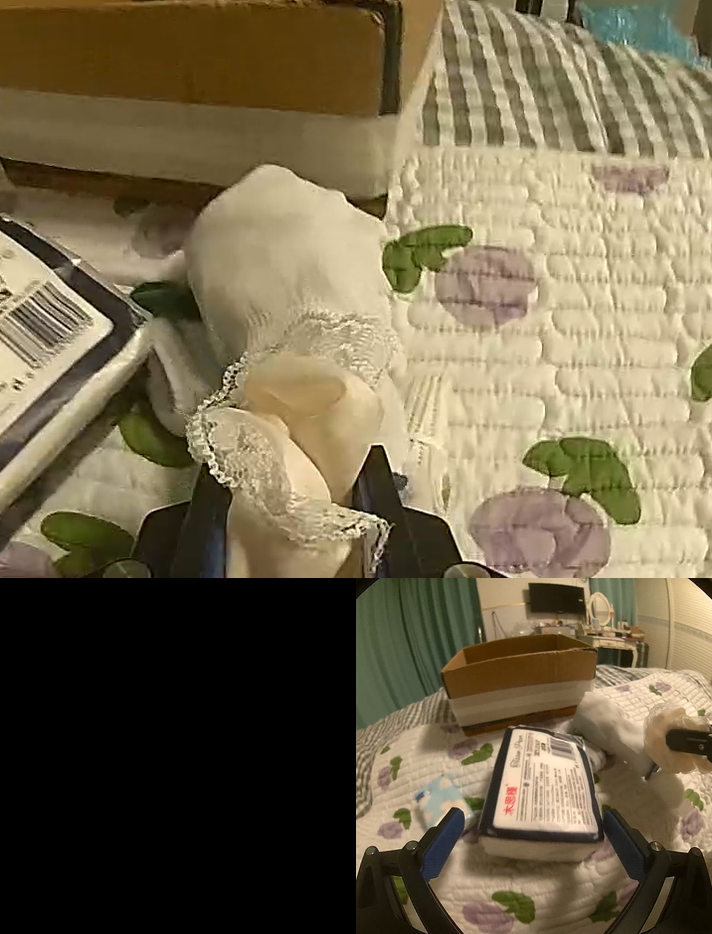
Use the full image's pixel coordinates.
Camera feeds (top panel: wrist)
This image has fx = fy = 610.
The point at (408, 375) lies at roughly 230 millimetres from the camera.
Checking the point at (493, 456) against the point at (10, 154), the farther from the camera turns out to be the point at (10, 154).
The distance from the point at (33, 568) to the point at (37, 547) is 9 millimetres.
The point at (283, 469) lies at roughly 99 millimetres from the camera.
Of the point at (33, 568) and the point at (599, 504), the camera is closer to the point at (33, 568).
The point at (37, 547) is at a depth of 173 millimetres.
